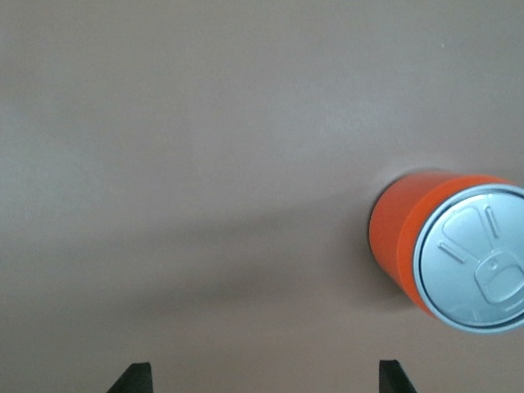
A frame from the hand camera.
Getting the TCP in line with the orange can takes 20.4 centimeters right and 1.1 centimeters up.
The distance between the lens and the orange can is 40.7 centimeters.
